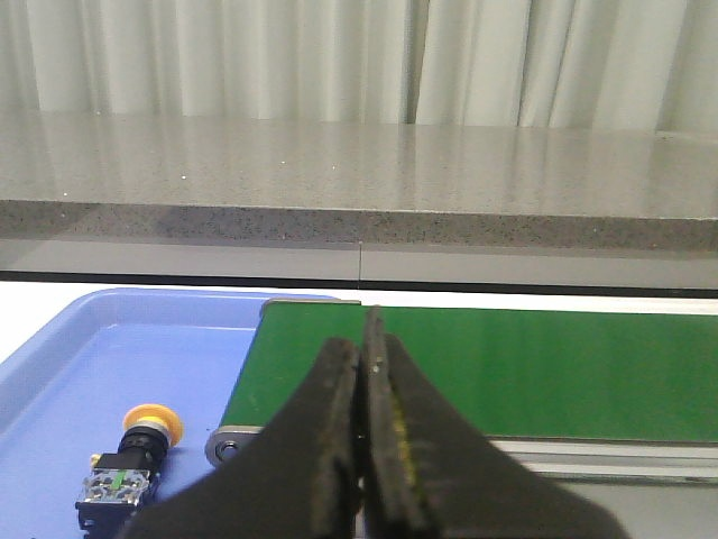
Relative to the camera, the green conveyor belt at (494, 372) sits at a depth of 14 inches.
Relative to the camera, the light blue plastic tray at (67, 372) sits at a depth of 18 inches.
Relative to the camera, the surface at (337, 83) sits at a depth of 42 inches.
Relative to the camera, the surface at (49, 468) sits at a depth of 14 inches.
